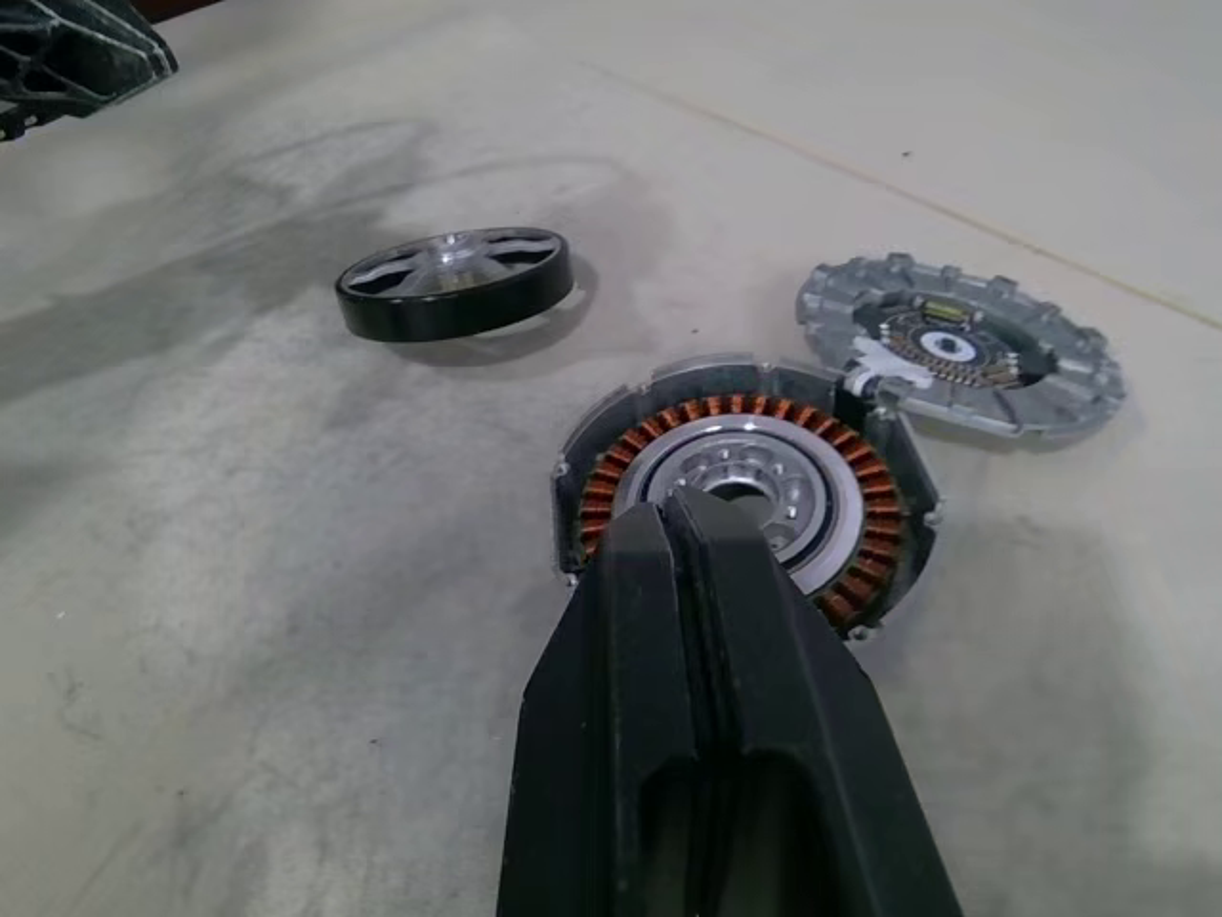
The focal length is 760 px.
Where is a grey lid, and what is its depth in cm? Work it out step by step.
Position in the image: (948, 344)
Edge pixels: (796, 303), (1123, 388)
Span in pixels = √((1123 - 796)² + (388 - 303)²) = 338 px
Physical span ≈ 8.6 cm
Depth = focal length · physical span / span in pixels = 760 · 8.6 / 338 = 19.3 cm
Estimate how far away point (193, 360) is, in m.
0.275
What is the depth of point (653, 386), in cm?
17.9
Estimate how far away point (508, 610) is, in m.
0.174
